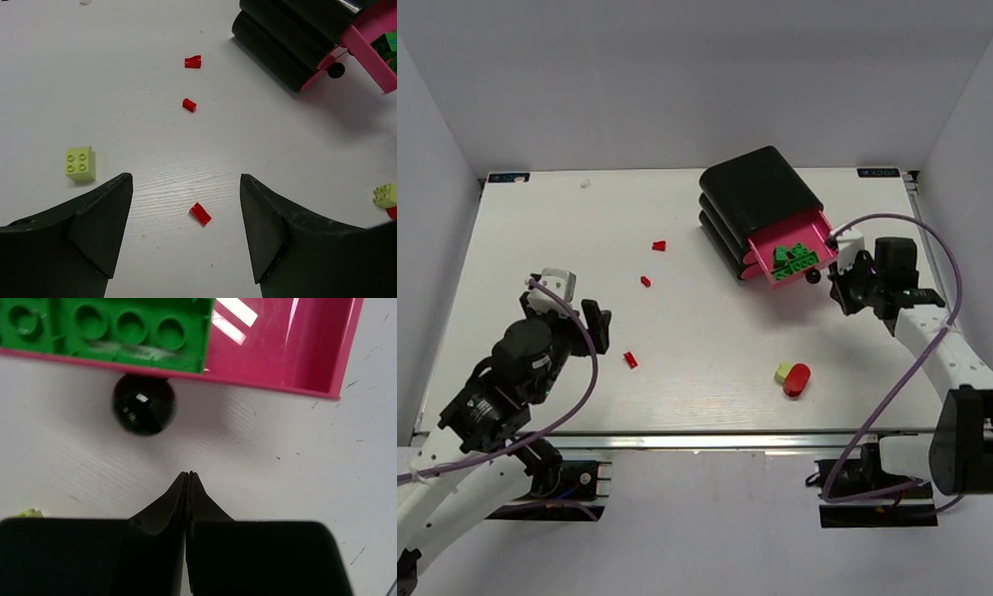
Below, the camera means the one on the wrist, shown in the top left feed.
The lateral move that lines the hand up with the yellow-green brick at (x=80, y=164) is 6.2 in left.
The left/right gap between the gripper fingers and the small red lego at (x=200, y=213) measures 0.6 in right.
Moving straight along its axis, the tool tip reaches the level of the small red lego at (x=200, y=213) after 3.0 in.
